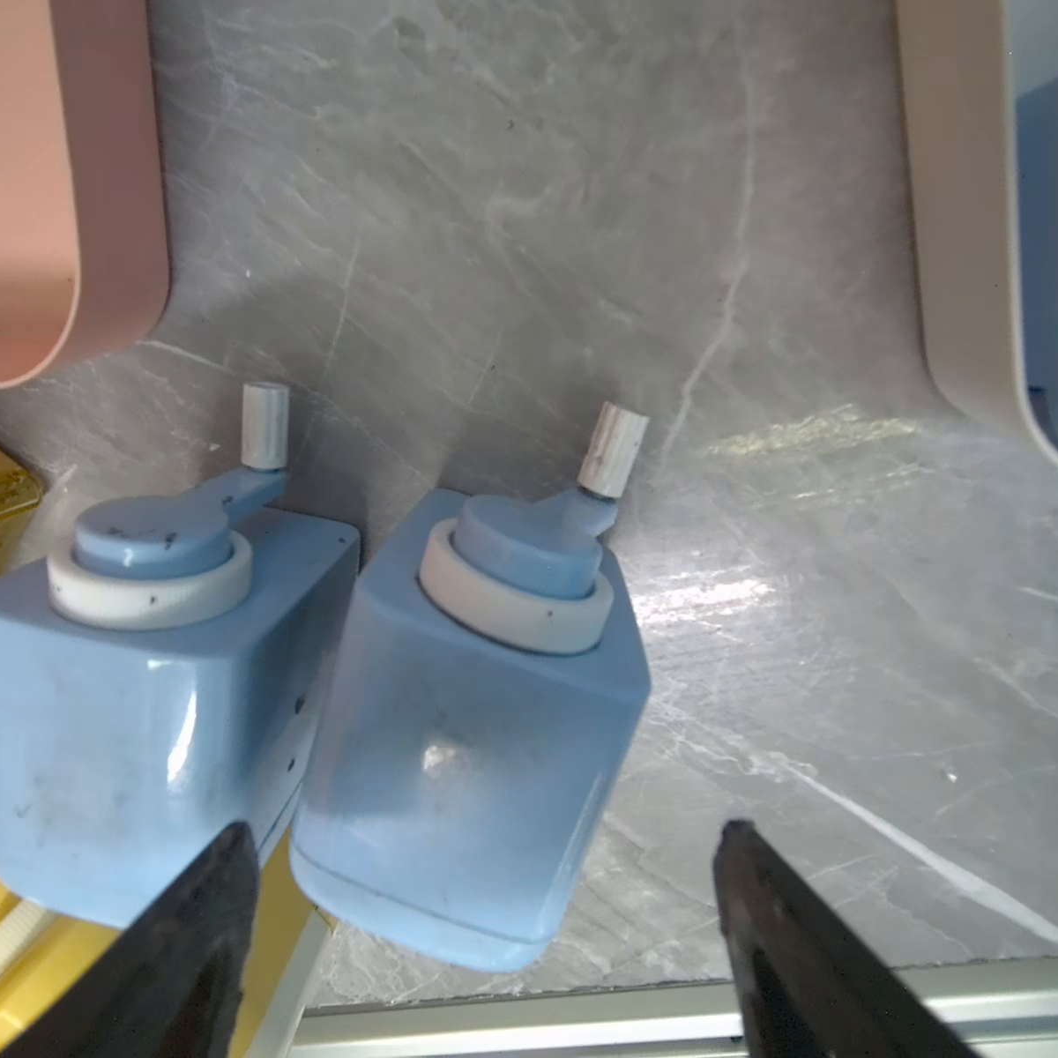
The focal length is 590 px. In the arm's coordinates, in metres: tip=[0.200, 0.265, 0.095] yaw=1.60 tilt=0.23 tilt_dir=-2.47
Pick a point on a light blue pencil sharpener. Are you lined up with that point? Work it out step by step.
Light blue pencil sharpener: at (484, 703)
Going straight down, the gripper lands at: (495, 832)
Gap right in the picture ≈ -0.001 m
Gap up in the picture ≈ 0.022 m
Picture right, in the arm's axes = (cos(yaw), sin(yaw)) = (cos(1.60), sin(1.60)) = (-0.029, 1.000)
Picture up, in the arm's axes = (-sin(yaw), cos(yaw)) = (-1.000, -0.029)
Move = gap right × picture right + gap up × picture up = -0.001 × (-0.029, 1.000) + 0.022 × (-1.000, -0.029) = (-0.022, -0.002) m
Target = tip + move = (0.200, 0.265) + (-0.022, -0.002) = (0.178, 0.263) m
Length of the move = √((-0.022)² + (-0.002)²) = 0.022 m
Lined up (within 0.02 m)? 0.022 ≥ 0.02, so no
